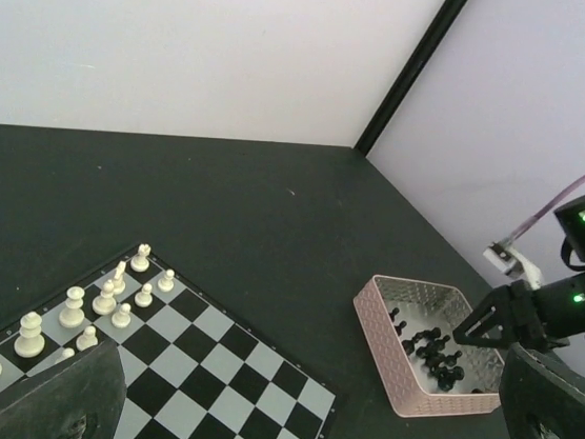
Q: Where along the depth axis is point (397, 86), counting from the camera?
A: approx. 920 mm
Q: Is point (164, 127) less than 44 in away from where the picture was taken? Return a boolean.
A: true
